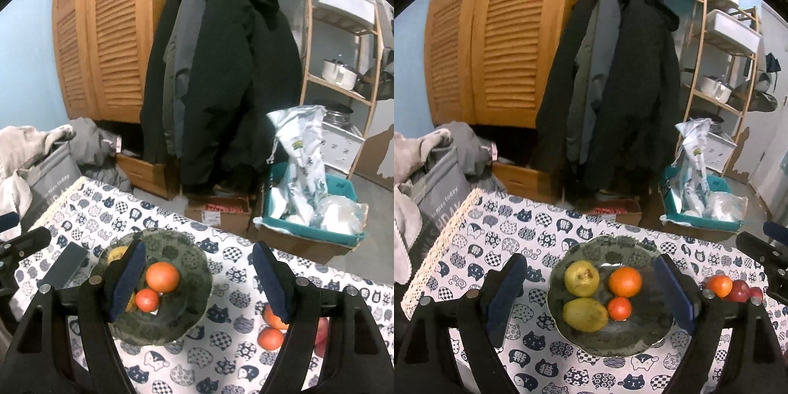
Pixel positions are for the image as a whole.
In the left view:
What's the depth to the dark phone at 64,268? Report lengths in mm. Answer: The dark phone at 64,268 sits about 344 mm away.
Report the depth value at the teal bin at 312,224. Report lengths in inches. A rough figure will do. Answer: The depth is 19 in.
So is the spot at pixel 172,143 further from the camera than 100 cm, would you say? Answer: nope
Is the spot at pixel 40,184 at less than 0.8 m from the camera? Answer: yep
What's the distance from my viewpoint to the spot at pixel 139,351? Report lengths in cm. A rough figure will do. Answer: That's 24 cm.
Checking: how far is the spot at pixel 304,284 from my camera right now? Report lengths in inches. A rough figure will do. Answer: 3 in or so.
